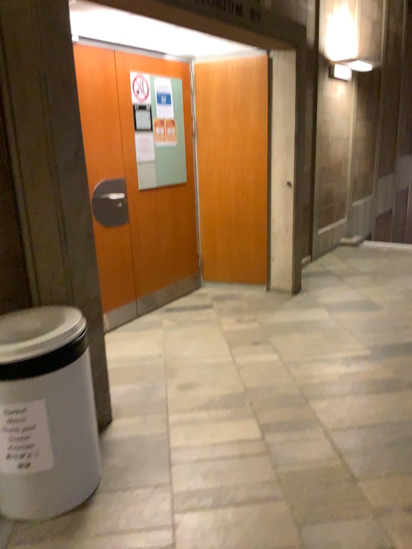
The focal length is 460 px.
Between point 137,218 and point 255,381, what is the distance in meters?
1.66

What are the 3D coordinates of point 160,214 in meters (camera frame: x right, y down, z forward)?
(-0.38, -0.47, 3.97)

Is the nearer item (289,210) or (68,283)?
(68,283)

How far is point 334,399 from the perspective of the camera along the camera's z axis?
8.41 feet

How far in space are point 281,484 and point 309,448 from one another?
29 centimetres

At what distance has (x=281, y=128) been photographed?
388cm

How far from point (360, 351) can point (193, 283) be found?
1.86 m

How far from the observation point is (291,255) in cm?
426

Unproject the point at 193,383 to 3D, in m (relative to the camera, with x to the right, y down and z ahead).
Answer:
(-0.07, 0.71, 2.81)

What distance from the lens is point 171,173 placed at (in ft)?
13.2

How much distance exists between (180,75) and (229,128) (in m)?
0.62

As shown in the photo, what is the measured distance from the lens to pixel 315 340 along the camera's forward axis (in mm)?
3346

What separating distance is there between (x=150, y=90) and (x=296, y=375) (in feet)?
8.09

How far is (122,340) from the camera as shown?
11.4ft

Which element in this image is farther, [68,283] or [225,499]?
[68,283]

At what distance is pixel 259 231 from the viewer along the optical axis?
4199 millimetres

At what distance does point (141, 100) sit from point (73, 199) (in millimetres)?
1857

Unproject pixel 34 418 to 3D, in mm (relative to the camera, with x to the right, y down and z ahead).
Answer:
(-616, 541, 1651)

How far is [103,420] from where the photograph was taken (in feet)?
7.68

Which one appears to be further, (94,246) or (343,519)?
(94,246)

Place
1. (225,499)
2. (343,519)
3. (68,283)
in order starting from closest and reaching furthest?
(343,519), (225,499), (68,283)

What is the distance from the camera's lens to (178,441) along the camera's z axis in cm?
224

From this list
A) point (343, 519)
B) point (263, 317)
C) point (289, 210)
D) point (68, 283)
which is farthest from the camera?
point (289, 210)
